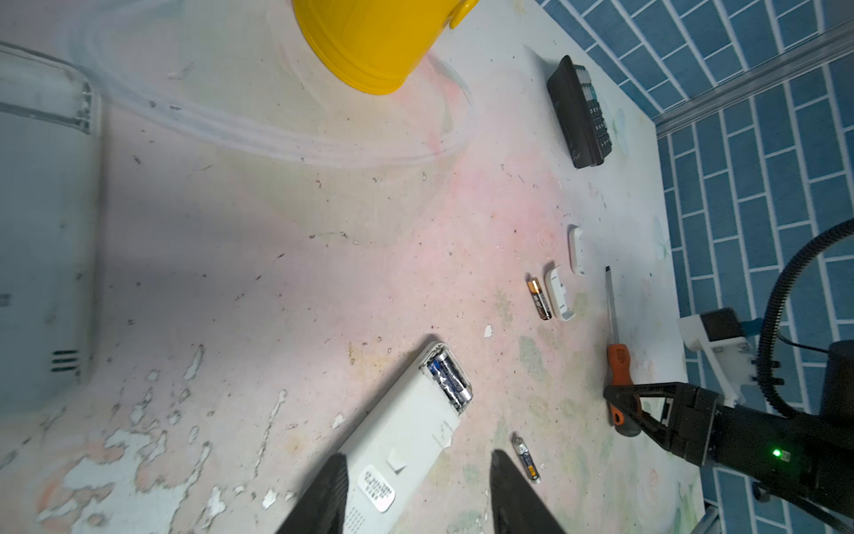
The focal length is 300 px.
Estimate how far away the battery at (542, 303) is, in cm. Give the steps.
Real size ≈ 4.5 cm
Edges: (532, 278), (548, 319)
Apparent size = √((548 - 532)² + (319 - 278)²) = 44 px
Distance from the camera = focal length · real size / apparent size = 300 · 4.5 / 44 = 30.7 cm
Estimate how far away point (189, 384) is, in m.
0.147
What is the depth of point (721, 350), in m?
0.301
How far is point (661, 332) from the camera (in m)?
0.515
